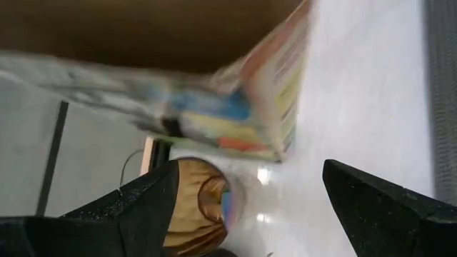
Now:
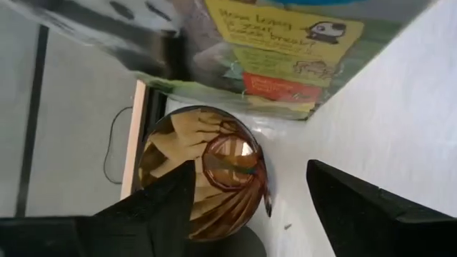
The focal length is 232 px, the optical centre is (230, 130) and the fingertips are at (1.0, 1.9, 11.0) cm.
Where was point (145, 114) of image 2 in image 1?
[153, 158]
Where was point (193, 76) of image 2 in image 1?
[185, 136]
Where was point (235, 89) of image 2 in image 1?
[214, 144]
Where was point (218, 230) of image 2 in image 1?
[205, 248]
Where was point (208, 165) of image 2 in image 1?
[203, 202]
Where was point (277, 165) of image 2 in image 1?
[257, 199]
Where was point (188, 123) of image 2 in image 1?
[183, 168]
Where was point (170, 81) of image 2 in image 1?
[171, 137]
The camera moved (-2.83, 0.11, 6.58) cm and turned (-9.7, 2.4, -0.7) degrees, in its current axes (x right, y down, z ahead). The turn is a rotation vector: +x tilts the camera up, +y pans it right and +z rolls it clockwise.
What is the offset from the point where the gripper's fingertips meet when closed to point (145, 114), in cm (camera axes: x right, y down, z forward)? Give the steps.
In image 1: (153, 158)
Lens distortion: small
With the camera's turn undone = (153, 158) rotated by (9.7, -2.4, 0.7) degrees = (142, 118)
Shift in y = 118 − 114 = 4 px, too small to triangulate
Depth ≈ 27.2 cm
Right of the camera = (x − centre x) × depth ÷ focal length = (145 − 230) × 27.2 ÷ 232 = -10.0 cm
Down from the camera = (y − centre y) × depth ÷ focal length = (114 − 130) × 27.2 ÷ 232 = -1.9 cm
From the fingertips = (right, down, depth) − fingertips = (-10.0, -1.9, 27.2) − (1.0, 1.9, 11.0) = (-11.0, -3.8, 16.2) cm
Is that point where the fingertips would close? no
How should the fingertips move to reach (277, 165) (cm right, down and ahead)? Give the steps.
In image 1: (257, 199)
Lens distortion: small
With the camera's turn undone = (257, 199) rotated by (9.7, -2.4, 0.7) degrees = (246, 158)
Shift in x = 246 − 277 = -31 px
Pixels from centre = 246 − 230 = 16 px
Depth = (focal length × move right − pixels from centre × move ahead) ÷ shift = (232 × (-2.83) − 16 × 6.58) ÷ (-31) = (-656.56 − 105.28) ÷ (-31) = -761.84 ÷ (-31) = 24.6 cm
Right of the camera = (x − centre x) × depth ÷ focal length = (277 − 230) × 24.6 ÷ 232 = 5.0 cm
Down from the camera = (y − centre y) × depth ÷ focal length = (165 − 130) × 24.6 ÷ 232 = 3.7 cm
From the fingertips = (right, down, depth) − fingertips = (5.0, 3.7, 24.6) − (1.0, 1.9, 11.0) = (4.0, 1.8, 13.6) cm
Is that point where the fingertips would close? no
